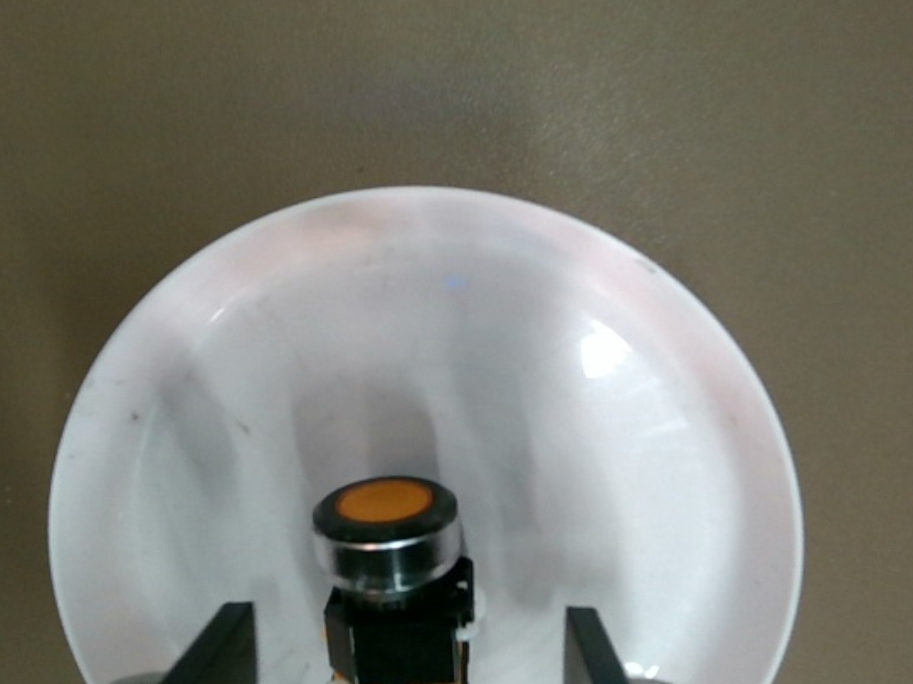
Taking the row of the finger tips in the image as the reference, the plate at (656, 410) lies above it.
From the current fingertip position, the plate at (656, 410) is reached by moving 0.06 m right, 0.06 m up and 0.01 m forward.
